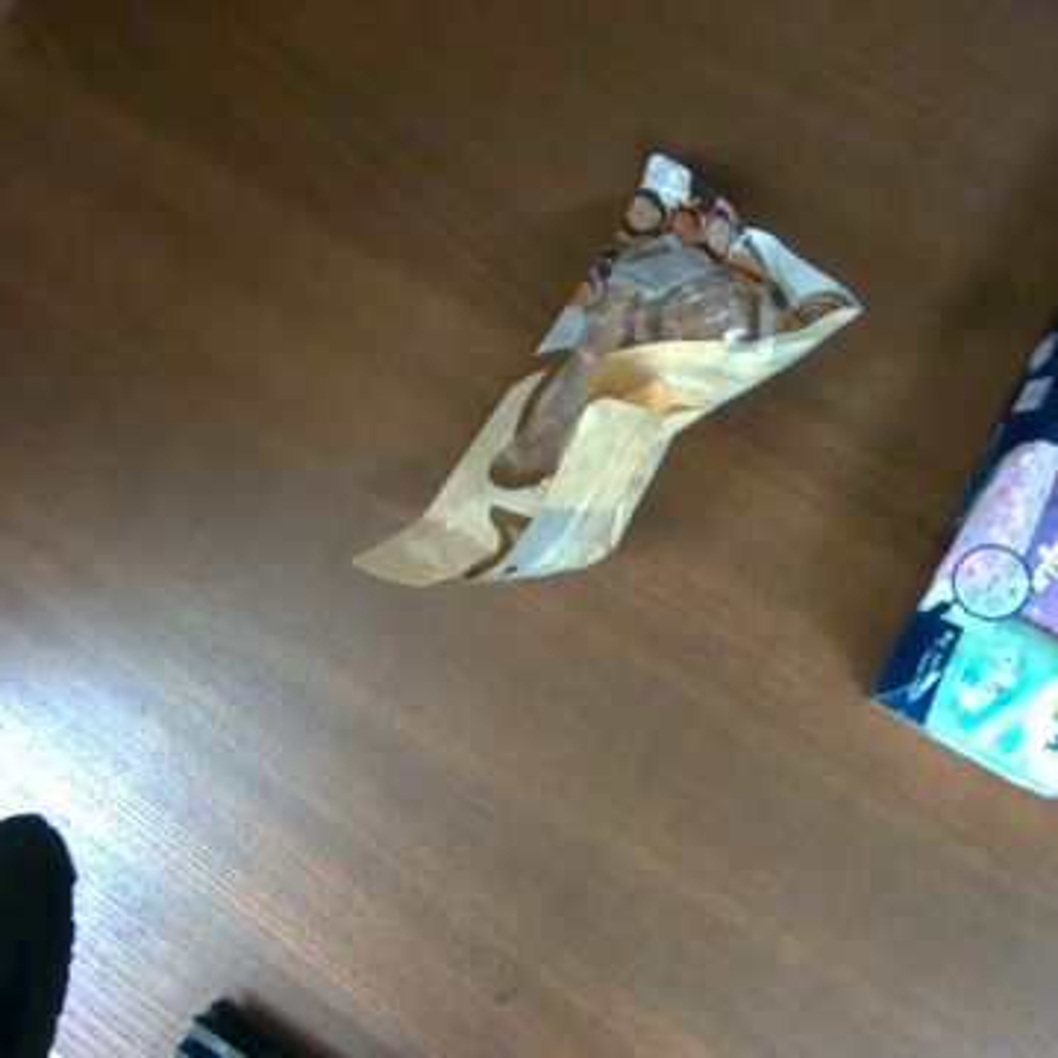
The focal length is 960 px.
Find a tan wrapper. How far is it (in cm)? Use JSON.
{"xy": [630, 421], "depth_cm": 33.7}
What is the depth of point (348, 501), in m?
0.433
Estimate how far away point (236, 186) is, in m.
0.455
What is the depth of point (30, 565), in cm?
44.5
